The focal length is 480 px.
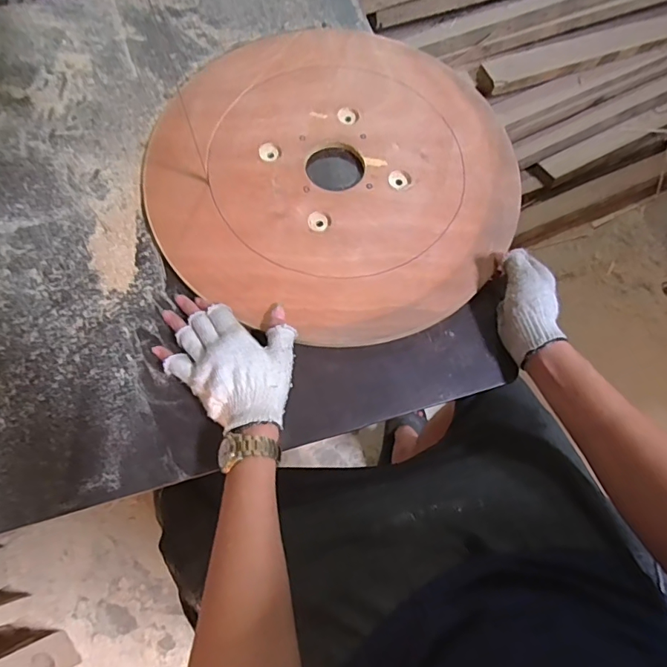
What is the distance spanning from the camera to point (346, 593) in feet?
1.455

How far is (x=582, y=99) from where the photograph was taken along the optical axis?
1.488 m

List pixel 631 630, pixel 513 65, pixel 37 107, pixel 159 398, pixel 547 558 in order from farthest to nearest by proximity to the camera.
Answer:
1. pixel 513 65
2. pixel 37 107
3. pixel 159 398
4. pixel 547 558
5. pixel 631 630

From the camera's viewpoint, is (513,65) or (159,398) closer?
(159,398)

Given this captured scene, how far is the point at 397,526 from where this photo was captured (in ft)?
1.632

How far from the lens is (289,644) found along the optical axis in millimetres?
372

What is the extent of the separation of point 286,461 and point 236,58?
911mm

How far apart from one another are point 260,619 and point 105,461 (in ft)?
0.814

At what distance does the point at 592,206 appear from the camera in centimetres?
147.4

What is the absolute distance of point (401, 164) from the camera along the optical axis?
633 millimetres

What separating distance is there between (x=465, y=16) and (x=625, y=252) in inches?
32.88

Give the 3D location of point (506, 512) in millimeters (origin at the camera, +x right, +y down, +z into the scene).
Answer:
(179, 185, 490)

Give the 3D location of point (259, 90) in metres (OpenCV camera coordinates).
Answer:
(-0.103, -0.338, 0.660)

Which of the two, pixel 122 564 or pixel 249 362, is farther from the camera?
pixel 122 564

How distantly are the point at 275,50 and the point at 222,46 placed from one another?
8.4 cm

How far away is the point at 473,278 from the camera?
0.578 m

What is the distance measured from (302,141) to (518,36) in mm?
1138

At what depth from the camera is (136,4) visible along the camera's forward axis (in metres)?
0.713

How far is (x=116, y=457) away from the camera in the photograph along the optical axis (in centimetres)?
50.8

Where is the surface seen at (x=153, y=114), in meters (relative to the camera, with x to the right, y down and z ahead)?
(-0.247, -0.301, 0.652)

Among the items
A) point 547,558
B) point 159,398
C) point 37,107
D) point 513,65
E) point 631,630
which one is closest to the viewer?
point 631,630

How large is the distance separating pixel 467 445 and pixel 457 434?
0.044 m

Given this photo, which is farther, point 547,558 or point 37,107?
point 37,107
